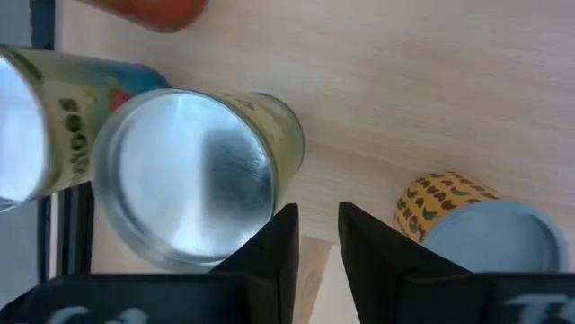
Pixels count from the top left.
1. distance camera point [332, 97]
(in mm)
182 mm
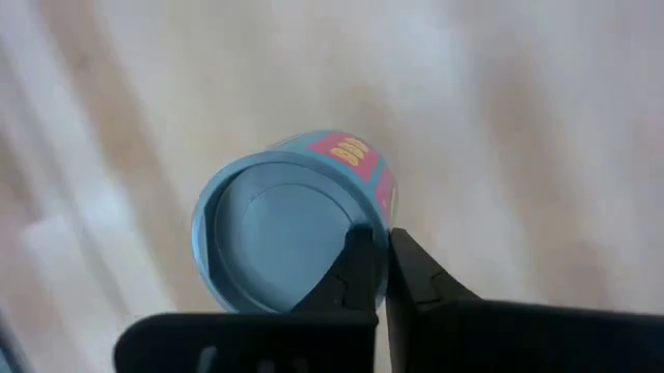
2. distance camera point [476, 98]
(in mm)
175 mm
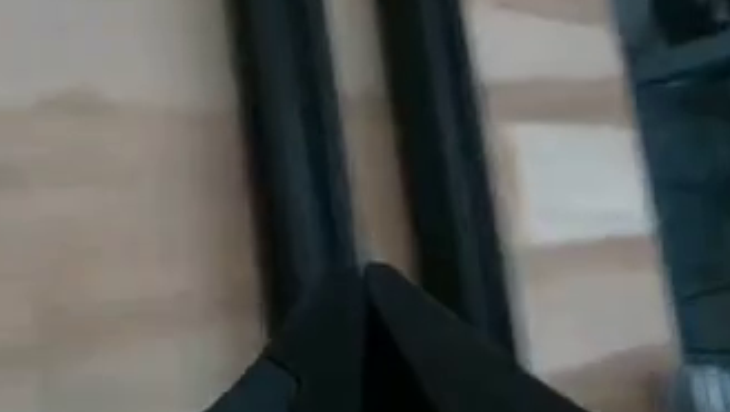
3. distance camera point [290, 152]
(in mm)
190 mm
